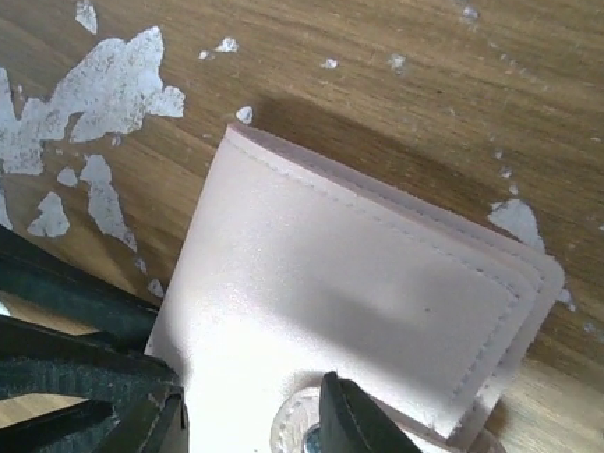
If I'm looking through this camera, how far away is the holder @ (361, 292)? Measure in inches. The camera is 4.5 in from the holder @ (361, 292).
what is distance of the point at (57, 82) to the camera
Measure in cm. About 15.8 cm.
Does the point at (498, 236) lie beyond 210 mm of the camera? no
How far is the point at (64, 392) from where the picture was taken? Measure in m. 0.113 m, roughly.
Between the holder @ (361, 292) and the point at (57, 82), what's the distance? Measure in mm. 112 mm
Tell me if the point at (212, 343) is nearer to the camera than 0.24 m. yes
